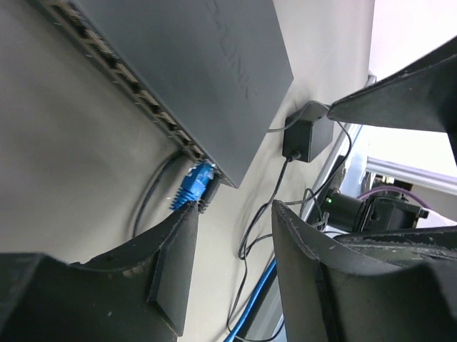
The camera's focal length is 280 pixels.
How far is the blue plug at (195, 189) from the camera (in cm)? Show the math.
True size ≈ 1.5 cm
Edge pixels: (182, 181), (203, 194)
Apparent size = sqrt((203 - 182)^2 + (194 - 181)^2) = 25 px
Depth = focal length * true size / apparent size = 280 * 1.5 / 25 = 16.8 cm
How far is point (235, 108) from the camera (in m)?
0.161
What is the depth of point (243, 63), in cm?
15.6
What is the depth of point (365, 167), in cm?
80.0
